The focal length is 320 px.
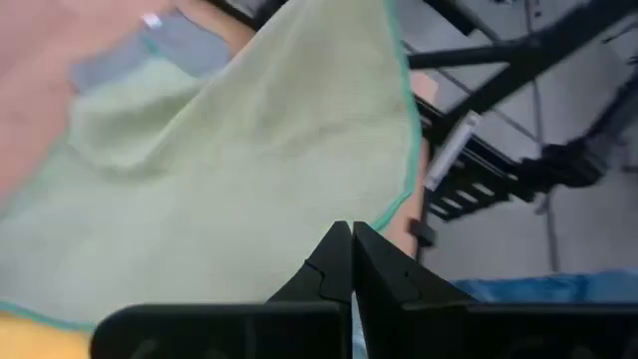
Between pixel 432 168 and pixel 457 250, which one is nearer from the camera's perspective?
pixel 432 168

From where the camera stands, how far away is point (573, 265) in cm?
213.8

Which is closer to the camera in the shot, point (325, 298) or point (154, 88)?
point (325, 298)

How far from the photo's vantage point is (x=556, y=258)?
2.084m

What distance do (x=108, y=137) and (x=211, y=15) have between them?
10.43 inches

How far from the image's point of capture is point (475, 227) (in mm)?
1842

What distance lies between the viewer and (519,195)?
0.678 meters

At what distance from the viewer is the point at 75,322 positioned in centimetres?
28.0

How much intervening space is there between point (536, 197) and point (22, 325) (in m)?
0.810

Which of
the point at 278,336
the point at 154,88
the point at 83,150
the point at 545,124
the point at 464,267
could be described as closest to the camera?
the point at 278,336

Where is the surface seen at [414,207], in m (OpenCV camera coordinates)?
(0.156, 0.042, 0.543)

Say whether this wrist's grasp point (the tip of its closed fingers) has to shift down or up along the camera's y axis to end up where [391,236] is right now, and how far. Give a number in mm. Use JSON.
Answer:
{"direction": "down", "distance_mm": 64}

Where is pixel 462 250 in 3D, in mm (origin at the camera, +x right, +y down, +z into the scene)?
(751, 364, 1719)

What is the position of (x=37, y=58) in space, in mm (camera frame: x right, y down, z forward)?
(-328, -144, 369)

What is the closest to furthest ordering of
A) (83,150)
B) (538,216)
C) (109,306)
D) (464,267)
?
(109,306) → (83,150) → (464,267) → (538,216)

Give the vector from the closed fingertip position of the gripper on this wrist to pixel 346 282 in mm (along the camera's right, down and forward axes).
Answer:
(-5, 1, -43)

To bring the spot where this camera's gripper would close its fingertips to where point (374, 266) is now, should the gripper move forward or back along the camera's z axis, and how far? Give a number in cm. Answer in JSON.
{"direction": "back", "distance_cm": 3.5}

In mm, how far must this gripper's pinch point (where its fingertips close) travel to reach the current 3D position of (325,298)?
51

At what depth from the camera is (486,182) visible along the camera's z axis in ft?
2.213

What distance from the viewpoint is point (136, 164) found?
0.365m

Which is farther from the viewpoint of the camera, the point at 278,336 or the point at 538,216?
the point at 538,216

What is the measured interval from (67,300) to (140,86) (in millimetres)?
248

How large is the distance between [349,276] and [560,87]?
4050mm

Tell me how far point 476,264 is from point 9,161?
1.867 m

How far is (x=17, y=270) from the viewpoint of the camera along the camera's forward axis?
289 mm

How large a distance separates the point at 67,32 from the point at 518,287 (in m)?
0.993

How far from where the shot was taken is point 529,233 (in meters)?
2.060
